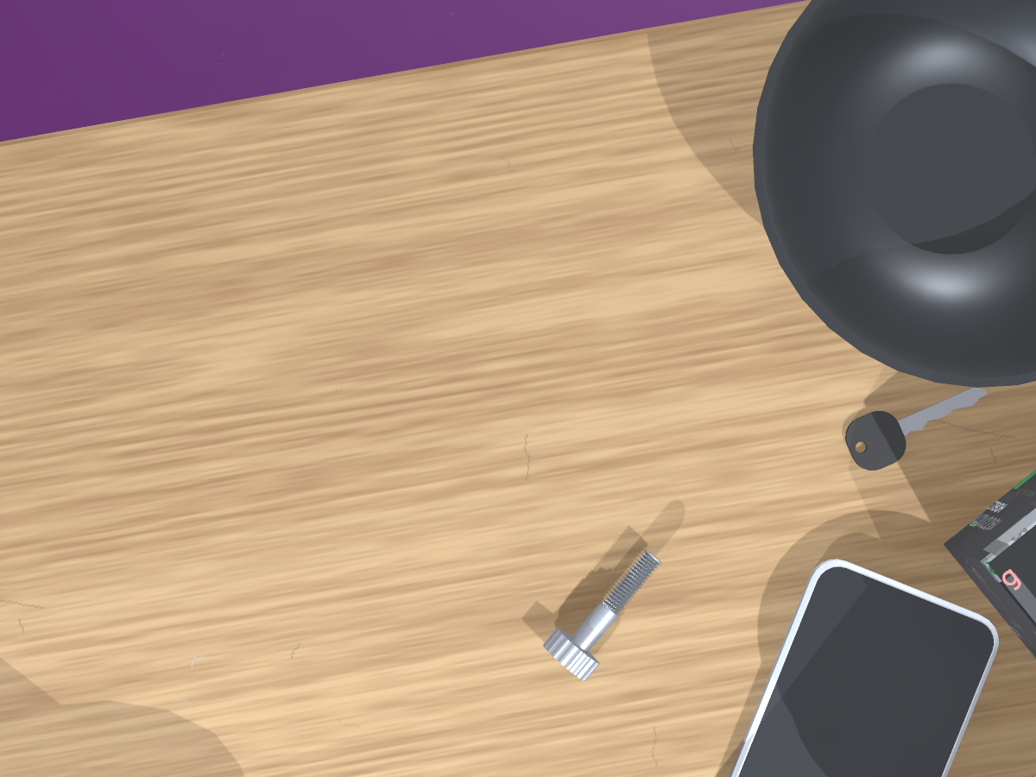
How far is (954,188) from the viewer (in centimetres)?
79.1

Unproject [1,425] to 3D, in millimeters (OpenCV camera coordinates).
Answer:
(-180, 13, 797)

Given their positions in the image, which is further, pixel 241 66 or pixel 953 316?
pixel 241 66

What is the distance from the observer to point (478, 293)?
0.796 m

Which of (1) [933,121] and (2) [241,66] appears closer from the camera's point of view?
(1) [933,121]

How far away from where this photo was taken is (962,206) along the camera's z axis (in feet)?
2.596

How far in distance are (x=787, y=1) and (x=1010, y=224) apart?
2.484 ft

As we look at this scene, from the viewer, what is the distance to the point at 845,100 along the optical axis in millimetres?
785

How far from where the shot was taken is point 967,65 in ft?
2.588

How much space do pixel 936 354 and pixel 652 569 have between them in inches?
4.76

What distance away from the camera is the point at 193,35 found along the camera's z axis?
59.92 inches

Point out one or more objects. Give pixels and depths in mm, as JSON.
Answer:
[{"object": "bolt", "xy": [598, 622], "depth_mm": 784}]

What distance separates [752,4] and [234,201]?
31.20 inches

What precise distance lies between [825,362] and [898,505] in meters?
0.056

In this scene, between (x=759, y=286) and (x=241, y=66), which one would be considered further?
(x=241, y=66)

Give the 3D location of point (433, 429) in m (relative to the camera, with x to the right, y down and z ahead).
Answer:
(-0.029, 0.014, 0.797)

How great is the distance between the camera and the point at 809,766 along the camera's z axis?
79.1 cm

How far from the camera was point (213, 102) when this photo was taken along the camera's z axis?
152.3cm
